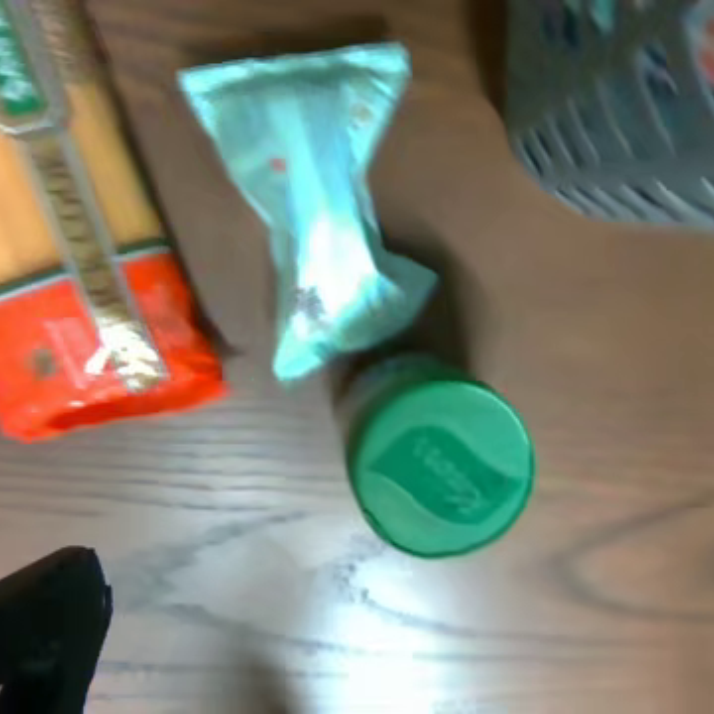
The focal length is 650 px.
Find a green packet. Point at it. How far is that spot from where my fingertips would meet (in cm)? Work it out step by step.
Where the fingertips would meet: at (410, 586), depth ≈ 9.5 cm
Green packet: at (296, 110), depth ≈ 23.7 cm
Ahead = object depth − fingertip depth = 23.7 − 9.5 = 14.2 cm
Right of the fingertips ≈ -4.4 cm
Down from the fingertips ≈ -12.5 cm
Straight-line distance = √(ahead² + right² + down²) = √(14.2² + (-4.4)² + (-12.5)²) = 19.4 cm
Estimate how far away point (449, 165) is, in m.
0.29
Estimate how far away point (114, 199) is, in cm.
24.4
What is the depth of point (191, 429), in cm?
28.9
